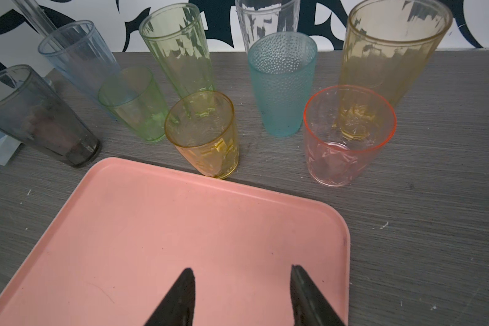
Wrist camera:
[request] If a marble started at the tall blue tumbler at (78, 55) and rolled straight toward the left edge of the photo, would it cross the photo's centre line?
[reply] no
[request] From the camera's view, to catch the tall amber tumbler at (393, 42) before it topples sideways into the tall blue tumbler at (78, 55), put the support on its right or left side?
[reply] left
[request] Which way should the short green tumbler at (135, 104) slide to reach the nearer side edge of the photo, left or right?
[reply] left
[request] Suppose a haze effect is added that grows stronger toward the top of the picture; which of the tall green tumbler at (177, 46) or the short green tumbler at (135, 104) looks hazier?
[reply] the tall green tumbler
[request] To set a sponge in the opposite half of the image from the tall amber tumbler at (393, 42), should the robot put it in the left or right half?
[reply] left
[request] Were the short green tumbler at (135, 104) moved across to the gripper's other side, would it appear right of the gripper in the image?
[reply] yes
